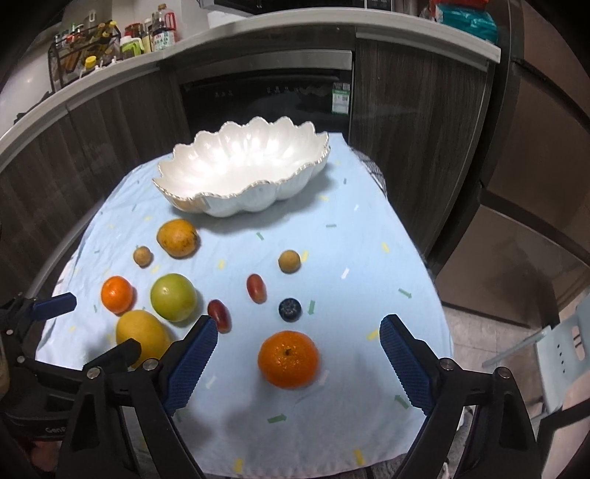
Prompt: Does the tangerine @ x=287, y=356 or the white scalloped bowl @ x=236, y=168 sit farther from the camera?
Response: white scalloped bowl

